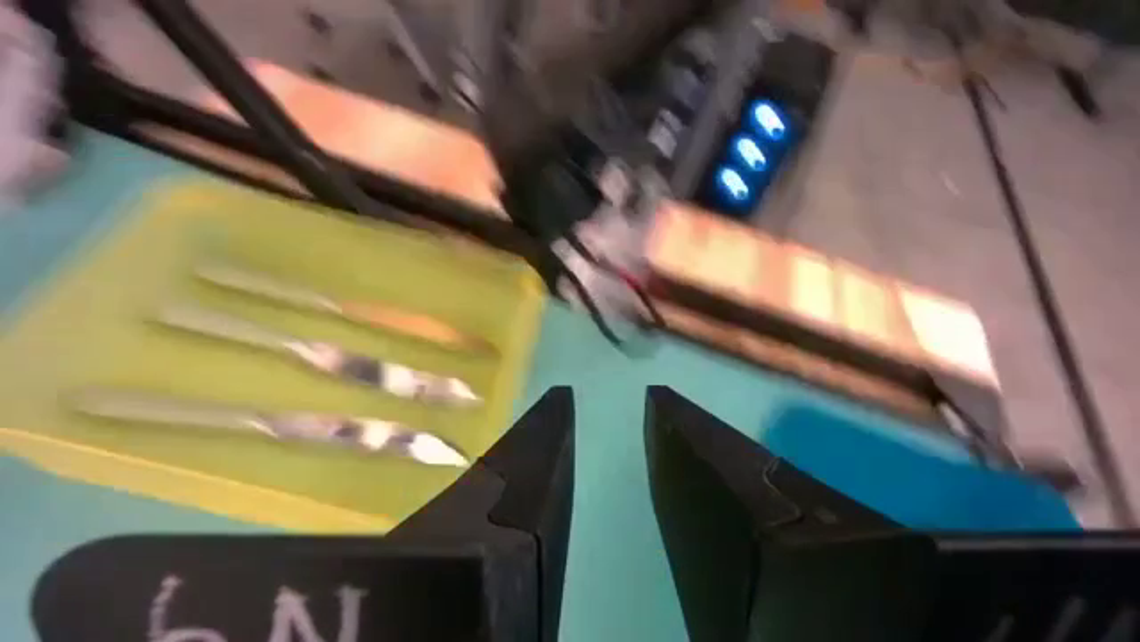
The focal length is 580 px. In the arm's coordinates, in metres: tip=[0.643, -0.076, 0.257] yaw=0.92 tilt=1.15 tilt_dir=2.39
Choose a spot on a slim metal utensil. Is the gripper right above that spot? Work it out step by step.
Slim metal utensil: at (232, 277)
Where the gripper would land: below the picture
Gap right in the picture ~ -0.197 m
Gap up in the picture ~ 0.235 m
Picture right, in the arm's axes = (cos(yaw), sin(yaw)) = (cos(0.92), sin(0.92)) = (0.606, 0.796)
Picture up, in the arm's axes = (-sin(yaw), cos(yaw)) = (-0.796, 0.606)
Move = gap right * picture right + gap up * picture up = -0.197 * (0.606, 0.796) + 0.235 * (-0.796, 0.606) = (-0.306, -0.014) m
Goal = tip + move = (0.643, -0.076) + (-0.306, -0.014) = (0.337, -0.090) m
Length of the move = sqrt((-0.306)**2 + (-0.014)**2) = 0.306 m
Lined up (within 0.02 m)? 0.306 >= 0.02, so no
